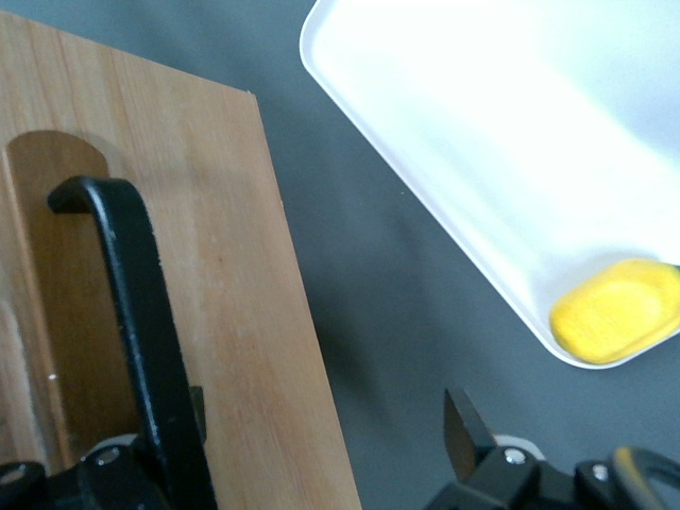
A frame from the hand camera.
Operator: Quick one: depth of the handle at (x=128, y=288)? (Unit: inches) Answer in JSON.
Robot: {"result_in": 4.0}
Operator: How far is point (x=390, y=186) from me, looking through this camera? (Unit: inches) Answer in JSON.
Robot: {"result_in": 14.4}
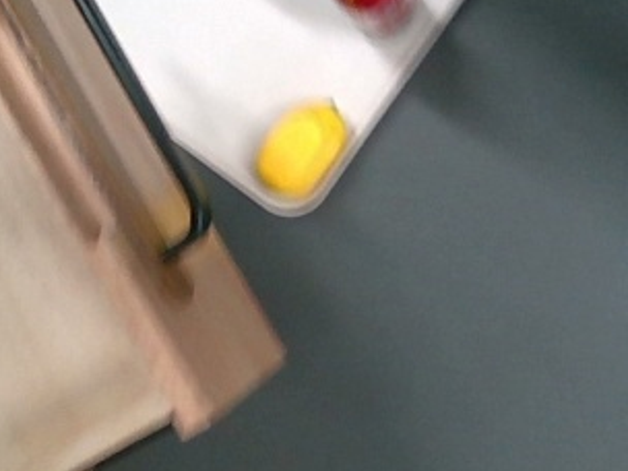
Operator: Quick one: depth of point (x=496, y=327)? (Unit: inches) Answer in JSON.
Robot: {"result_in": 24.8}
Operator: How far is point (x=23, y=213) from me, looking through this camera? (Unit: inches) Answer in JSON.
Robot: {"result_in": 16.5}
